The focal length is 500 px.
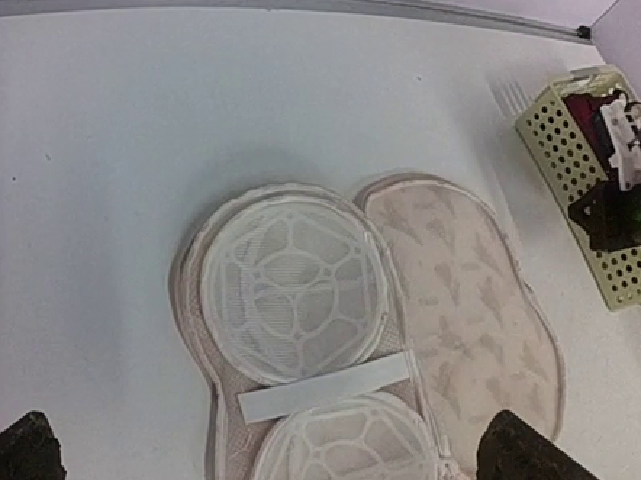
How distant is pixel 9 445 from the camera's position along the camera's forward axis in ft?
0.243

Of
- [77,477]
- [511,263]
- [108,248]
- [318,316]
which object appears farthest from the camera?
[511,263]

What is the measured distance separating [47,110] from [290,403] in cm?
31.5

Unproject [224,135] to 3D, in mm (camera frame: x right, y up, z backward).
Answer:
(-85, 92, -427)

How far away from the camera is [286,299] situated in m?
0.389

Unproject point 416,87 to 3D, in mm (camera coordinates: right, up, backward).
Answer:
(111, 171, -539)

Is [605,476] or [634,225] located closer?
[634,225]

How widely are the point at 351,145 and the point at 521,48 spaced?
377 mm

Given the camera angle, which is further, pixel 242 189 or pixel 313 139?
pixel 313 139

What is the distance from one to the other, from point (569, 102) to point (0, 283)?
612mm

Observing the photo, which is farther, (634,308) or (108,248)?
(634,308)

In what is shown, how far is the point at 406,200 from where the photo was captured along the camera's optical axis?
0.470 m

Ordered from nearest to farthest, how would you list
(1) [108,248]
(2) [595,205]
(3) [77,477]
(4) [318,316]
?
(3) [77,477] < (1) [108,248] < (4) [318,316] < (2) [595,205]

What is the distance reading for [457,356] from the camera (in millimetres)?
431

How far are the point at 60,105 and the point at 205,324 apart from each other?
0.757ft

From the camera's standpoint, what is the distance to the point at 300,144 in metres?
0.453

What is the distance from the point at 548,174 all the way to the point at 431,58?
201 mm

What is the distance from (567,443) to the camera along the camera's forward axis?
1.455 feet

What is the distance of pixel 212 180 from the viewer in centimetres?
40.8

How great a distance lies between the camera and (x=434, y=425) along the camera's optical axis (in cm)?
38.3

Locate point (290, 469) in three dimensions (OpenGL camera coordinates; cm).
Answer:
(-1.9, -17.2, -34.5)

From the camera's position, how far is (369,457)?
0.367 metres

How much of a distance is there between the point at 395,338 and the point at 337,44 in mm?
325
